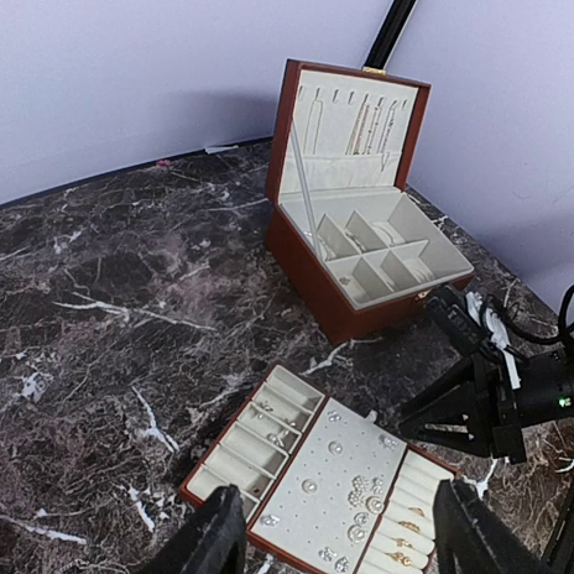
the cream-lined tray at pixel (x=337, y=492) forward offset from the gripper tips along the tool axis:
16.1 cm
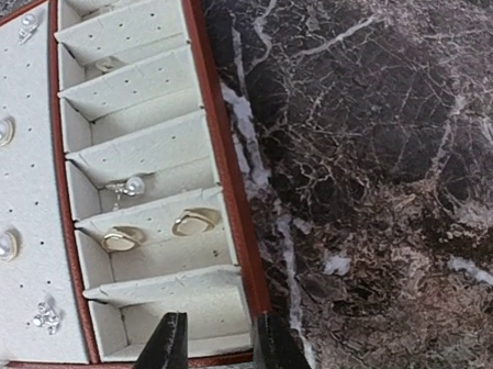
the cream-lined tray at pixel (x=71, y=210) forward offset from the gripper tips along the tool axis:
3.8 cm
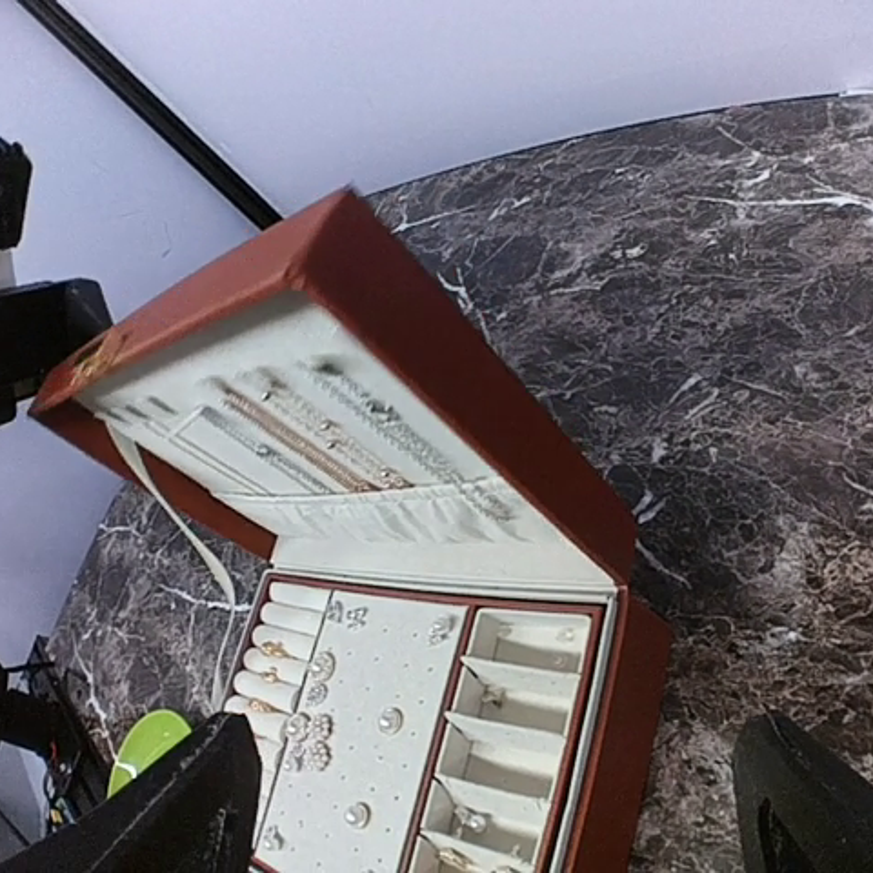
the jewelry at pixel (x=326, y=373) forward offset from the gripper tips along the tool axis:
11.2 cm
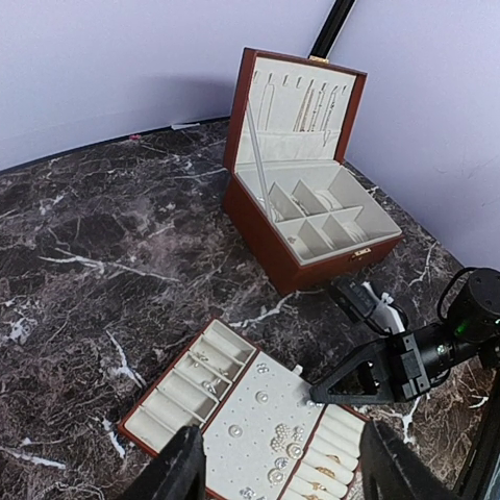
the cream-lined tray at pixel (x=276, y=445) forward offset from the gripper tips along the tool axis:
13.7 cm
